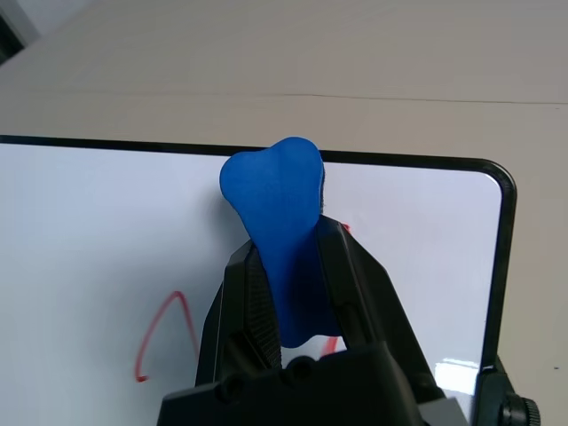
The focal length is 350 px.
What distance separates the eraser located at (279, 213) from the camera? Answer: 12.4 cm
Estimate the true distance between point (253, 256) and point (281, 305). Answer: 2.3 cm
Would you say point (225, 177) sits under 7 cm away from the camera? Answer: nope
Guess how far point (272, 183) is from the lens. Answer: 12.3 cm
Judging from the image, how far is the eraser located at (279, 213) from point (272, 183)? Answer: 1.1 cm
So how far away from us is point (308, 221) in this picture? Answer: 12.4 cm
